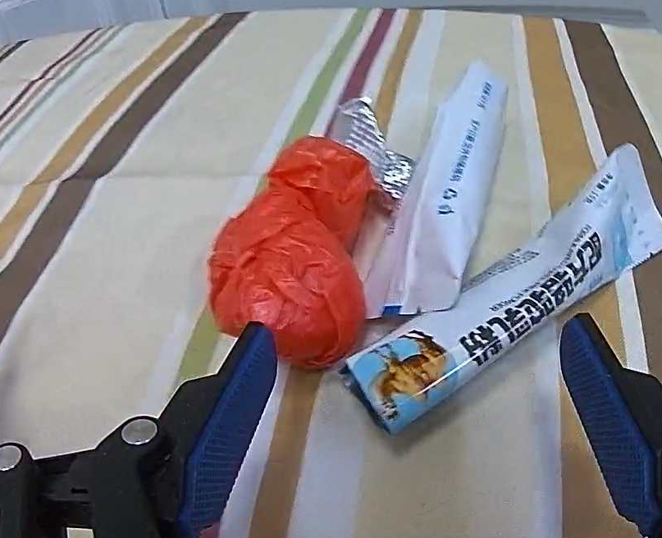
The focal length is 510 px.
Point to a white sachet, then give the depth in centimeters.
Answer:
[451, 201], 16.0 centimeters

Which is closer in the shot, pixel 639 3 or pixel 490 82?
pixel 490 82

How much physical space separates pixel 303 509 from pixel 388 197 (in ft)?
0.375

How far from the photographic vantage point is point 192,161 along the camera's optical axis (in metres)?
0.252

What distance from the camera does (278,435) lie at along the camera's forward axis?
5.96 inches

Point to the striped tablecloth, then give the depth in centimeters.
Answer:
[82, 242], 22.4 centimeters

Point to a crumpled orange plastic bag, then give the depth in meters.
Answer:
(287, 266), 0.141 meters

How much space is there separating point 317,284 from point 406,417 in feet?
0.143

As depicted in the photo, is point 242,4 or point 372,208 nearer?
point 372,208

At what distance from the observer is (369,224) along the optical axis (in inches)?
7.51

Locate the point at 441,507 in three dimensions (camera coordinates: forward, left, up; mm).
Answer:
(129, -28, -68)

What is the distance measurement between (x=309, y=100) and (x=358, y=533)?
223mm

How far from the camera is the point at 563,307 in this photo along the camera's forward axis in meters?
0.140

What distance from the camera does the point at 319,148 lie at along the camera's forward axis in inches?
6.81

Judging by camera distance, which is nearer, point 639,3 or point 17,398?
point 17,398

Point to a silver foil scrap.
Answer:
(373,152)

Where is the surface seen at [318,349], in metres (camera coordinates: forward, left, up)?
(0.144, 0.004, -0.023)

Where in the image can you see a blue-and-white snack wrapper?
[492, 316]

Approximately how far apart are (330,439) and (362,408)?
0.014 m

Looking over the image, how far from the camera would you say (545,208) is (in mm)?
193

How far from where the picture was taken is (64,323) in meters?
0.194

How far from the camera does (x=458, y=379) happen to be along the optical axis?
0.414 feet
